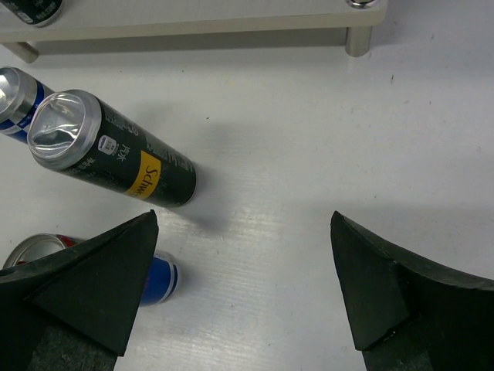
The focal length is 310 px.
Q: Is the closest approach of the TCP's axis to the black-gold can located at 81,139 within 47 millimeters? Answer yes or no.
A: No
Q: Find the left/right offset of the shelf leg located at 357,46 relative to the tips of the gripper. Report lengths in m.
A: right 0.108
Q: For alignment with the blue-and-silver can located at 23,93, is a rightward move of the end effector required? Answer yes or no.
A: No
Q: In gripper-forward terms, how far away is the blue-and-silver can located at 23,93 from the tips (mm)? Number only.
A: 119
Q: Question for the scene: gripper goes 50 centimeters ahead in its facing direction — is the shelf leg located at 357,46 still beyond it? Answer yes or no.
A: No
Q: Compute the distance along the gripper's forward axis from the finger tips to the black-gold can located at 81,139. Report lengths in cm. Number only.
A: 5.5
